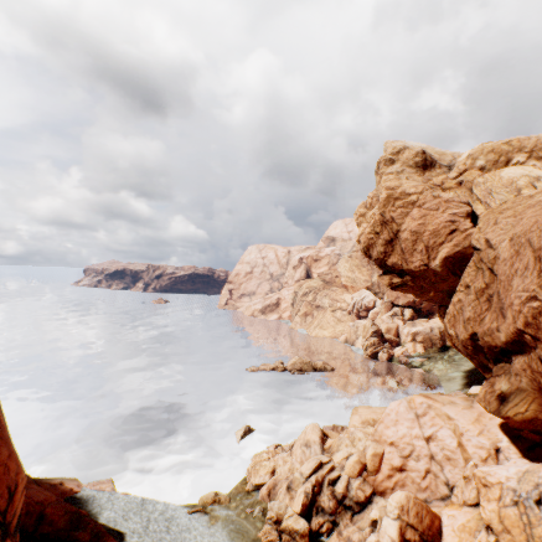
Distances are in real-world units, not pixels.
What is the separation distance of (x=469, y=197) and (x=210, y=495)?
48.3m

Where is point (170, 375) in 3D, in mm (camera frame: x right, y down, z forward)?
(-17680, 18567, 69123)

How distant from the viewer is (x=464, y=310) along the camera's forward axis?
26889 millimetres

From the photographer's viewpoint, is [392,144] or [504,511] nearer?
[504,511]

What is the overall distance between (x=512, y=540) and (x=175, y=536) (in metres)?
21.6

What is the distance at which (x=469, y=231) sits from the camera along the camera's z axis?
5031 centimetres

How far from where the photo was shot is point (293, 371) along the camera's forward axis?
73.0 m

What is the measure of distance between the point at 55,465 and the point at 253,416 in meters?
23.7

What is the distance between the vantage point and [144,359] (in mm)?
79079

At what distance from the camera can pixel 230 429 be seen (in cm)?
4786

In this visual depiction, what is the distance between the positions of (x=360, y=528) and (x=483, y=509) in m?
8.95

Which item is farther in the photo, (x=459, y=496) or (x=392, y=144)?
(x=392, y=144)

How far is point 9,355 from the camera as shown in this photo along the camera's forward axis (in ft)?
254

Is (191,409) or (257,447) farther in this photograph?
(191,409)

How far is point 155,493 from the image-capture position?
1345 inches

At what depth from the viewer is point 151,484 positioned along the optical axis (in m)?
35.5

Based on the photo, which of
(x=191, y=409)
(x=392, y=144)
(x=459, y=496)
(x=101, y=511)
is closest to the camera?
(x=459, y=496)

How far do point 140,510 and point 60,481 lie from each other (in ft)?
27.4

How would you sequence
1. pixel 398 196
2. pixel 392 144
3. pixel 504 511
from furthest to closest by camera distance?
1. pixel 392 144
2. pixel 398 196
3. pixel 504 511

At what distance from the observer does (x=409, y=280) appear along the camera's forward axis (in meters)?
58.5

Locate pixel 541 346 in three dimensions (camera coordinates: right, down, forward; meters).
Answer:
(13.16, 3.73, 18.87)

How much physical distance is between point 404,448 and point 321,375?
145 feet

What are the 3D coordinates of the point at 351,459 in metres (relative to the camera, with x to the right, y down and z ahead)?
(6.42, 15.07, 30.48)
